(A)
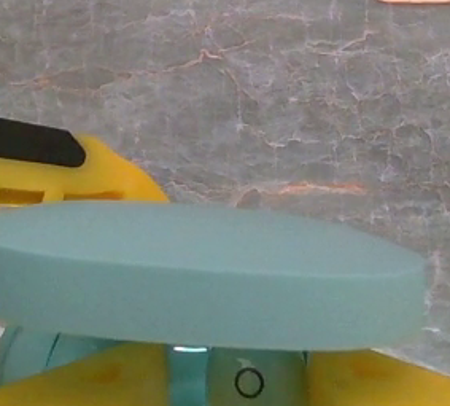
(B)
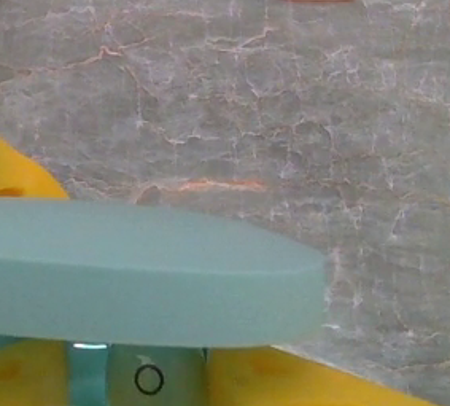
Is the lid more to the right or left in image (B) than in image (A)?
left
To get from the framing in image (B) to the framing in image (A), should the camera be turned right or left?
left
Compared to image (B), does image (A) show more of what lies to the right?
no
